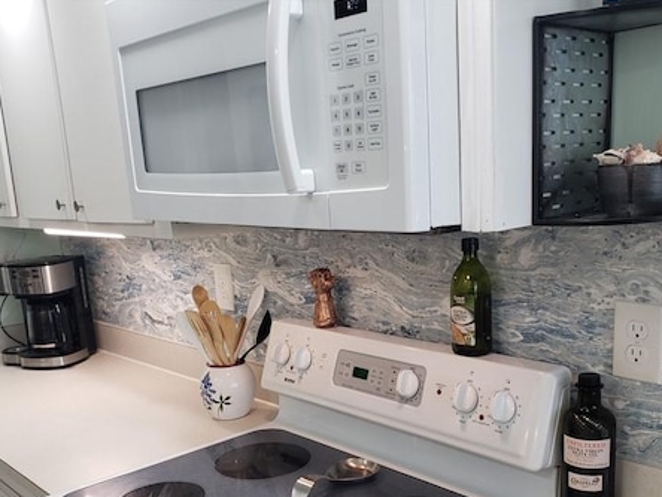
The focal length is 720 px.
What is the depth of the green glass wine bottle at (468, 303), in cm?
123.9
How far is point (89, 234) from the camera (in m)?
1.92
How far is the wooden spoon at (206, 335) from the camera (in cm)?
170.6
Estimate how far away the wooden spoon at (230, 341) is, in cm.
170.1
